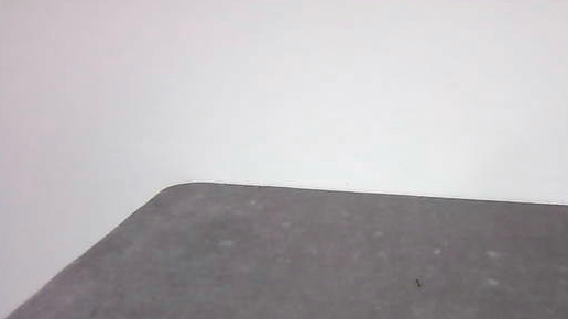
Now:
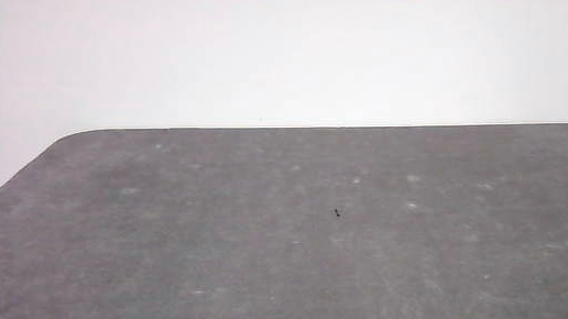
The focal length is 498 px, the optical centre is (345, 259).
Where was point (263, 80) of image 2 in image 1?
[354, 149]
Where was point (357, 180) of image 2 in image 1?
[437, 251]
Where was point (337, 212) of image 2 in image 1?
[418, 282]
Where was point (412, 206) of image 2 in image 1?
[493, 283]
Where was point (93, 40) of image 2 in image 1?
[208, 104]
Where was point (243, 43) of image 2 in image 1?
[340, 115]
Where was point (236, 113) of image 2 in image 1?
[325, 177]
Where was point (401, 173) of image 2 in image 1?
[481, 248]
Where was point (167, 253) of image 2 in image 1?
[259, 307]
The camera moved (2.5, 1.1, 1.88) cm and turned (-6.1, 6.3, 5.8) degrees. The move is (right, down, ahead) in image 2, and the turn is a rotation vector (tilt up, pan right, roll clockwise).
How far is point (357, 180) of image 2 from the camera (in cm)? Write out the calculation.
In image 1: (437, 251)
Lens distortion: small
Without the rotation = (437, 251) rotated by (6.1, -6.3, -5.8) degrees = (378, 192)
Shift in x = 378 - 357 = 21 px
Pixels from centre = 378 - 345 = 33 px
Depth = (focal length × move right - pixels from centre × move ahead) / shift = (498 × 2.5 - 33 × 1.88) / 21 = (1245 - 62.04) / 21 = 1182.96 / 21 = 56.3 cm
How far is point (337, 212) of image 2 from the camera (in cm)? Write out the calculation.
In image 1: (418, 282)
Lens distortion: small
Without the rotation = (418, 282) rotated by (6.1, -6.3, -5.8) degrees = (362, 224)
Shift in x = 362 - 337 = 25 px
Pixels from centre = 362 - 345 = 17 px
Depth = (focal length × move right - pixels from centre × move ahead) / shift = (498 × 2.5 - 17 × 1.88) / 25 = (1245 - 31.96) / 25 = 1213.04 / 25 = 48.5 cm
